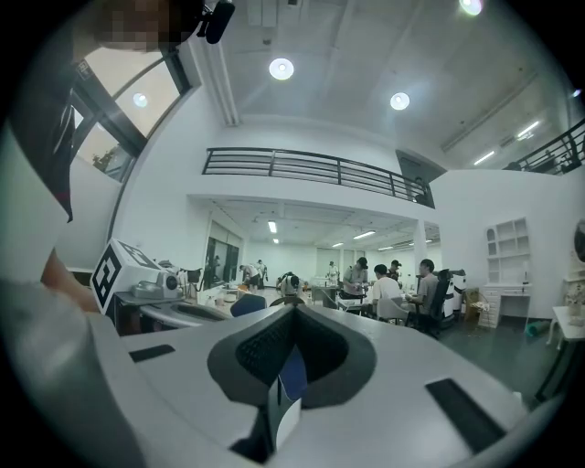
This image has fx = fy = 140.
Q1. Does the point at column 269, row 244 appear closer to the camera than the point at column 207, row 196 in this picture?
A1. no

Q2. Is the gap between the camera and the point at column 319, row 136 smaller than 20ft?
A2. yes

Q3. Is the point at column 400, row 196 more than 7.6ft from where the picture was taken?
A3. yes

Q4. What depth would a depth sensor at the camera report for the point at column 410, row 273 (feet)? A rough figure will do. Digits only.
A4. 21

